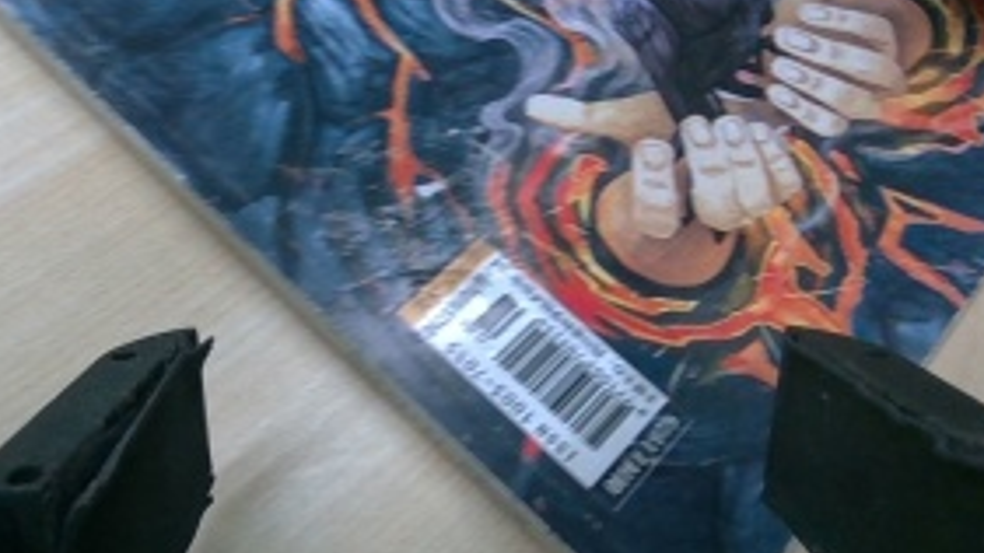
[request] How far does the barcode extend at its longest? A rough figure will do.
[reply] ~0.04 metres
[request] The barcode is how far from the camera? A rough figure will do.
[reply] ~0.12 metres
